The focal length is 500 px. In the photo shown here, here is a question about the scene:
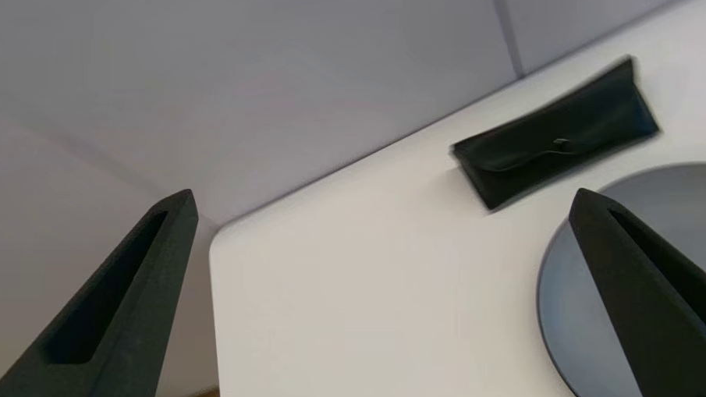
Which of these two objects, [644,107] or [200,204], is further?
[200,204]

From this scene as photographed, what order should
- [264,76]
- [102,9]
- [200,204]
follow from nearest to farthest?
[102,9] < [264,76] < [200,204]

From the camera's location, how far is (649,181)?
0.413 metres

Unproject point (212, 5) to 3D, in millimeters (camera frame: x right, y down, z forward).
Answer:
(-108, -148, 394)

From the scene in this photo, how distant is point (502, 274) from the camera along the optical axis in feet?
1.487

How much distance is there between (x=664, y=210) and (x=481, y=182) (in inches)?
5.92

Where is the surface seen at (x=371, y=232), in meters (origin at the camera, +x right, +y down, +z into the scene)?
(0.020, 0.037, 0.542)

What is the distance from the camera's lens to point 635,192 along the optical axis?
415mm

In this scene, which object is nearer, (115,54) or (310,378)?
(115,54)

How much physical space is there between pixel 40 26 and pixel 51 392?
386 mm

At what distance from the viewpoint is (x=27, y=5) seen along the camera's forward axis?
1.170 feet

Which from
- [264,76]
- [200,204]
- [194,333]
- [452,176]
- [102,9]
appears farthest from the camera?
[194,333]

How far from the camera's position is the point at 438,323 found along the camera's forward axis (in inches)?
18.13

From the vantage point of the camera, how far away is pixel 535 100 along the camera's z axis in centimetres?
52.0

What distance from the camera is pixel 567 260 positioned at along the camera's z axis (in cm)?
41.5

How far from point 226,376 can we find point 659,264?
526 mm

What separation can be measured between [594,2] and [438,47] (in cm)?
15.0

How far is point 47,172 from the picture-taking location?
0.483 meters

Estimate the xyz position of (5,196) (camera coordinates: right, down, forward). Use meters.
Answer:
(-0.342, -0.001, 0.493)

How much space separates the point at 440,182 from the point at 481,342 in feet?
0.565

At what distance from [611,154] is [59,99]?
0.480 m

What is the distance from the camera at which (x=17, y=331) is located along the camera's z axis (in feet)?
2.282

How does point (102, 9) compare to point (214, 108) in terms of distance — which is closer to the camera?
point (102, 9)
